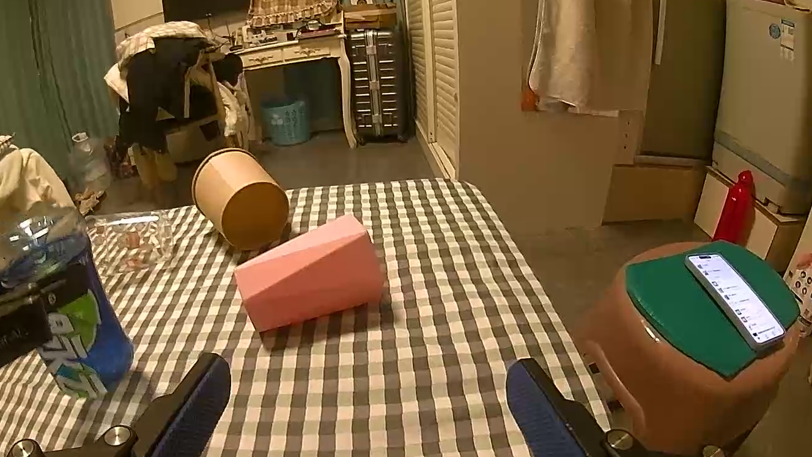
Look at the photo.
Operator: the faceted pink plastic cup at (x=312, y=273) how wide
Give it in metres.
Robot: 0.058
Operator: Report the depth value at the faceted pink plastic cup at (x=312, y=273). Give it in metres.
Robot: 0.246
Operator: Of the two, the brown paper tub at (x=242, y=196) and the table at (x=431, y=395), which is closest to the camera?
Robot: table
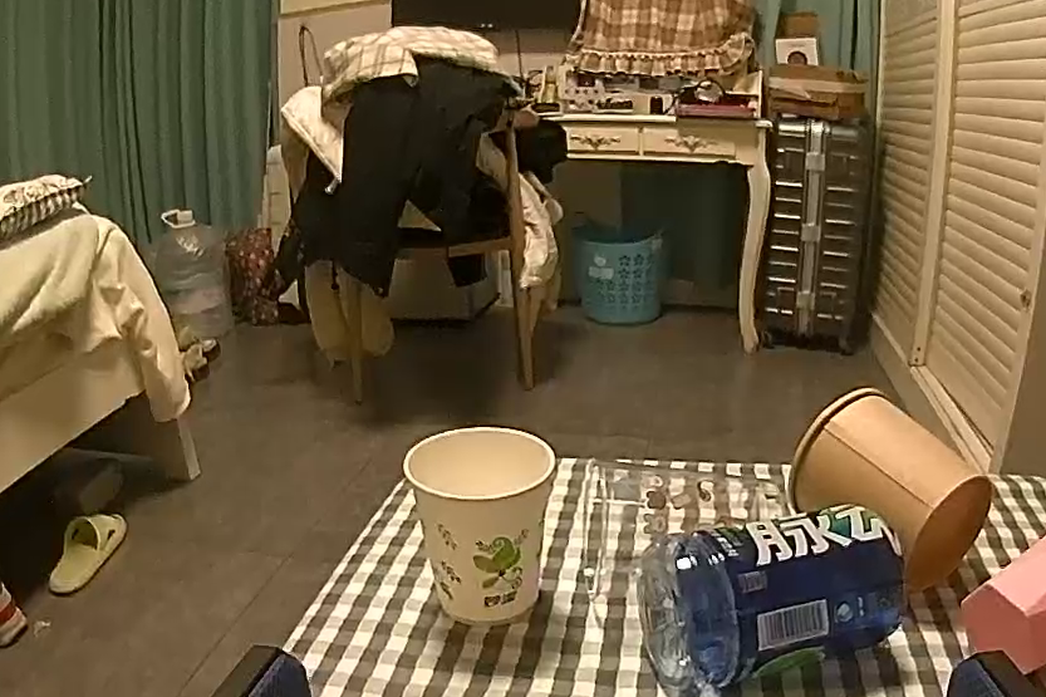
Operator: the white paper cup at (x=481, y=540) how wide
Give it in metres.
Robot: 0.058
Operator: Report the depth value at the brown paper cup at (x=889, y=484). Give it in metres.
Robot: 0.392
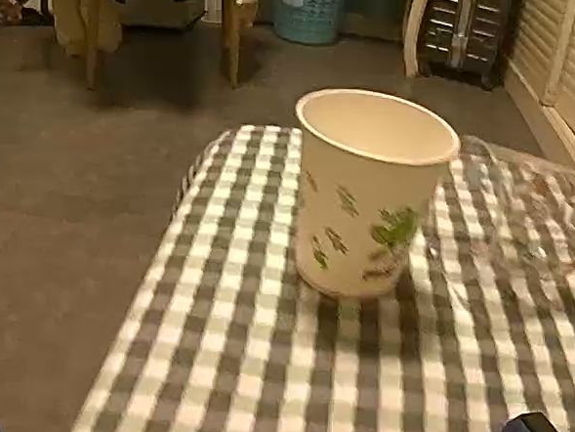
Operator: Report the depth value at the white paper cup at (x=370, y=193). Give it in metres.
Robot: 0.238
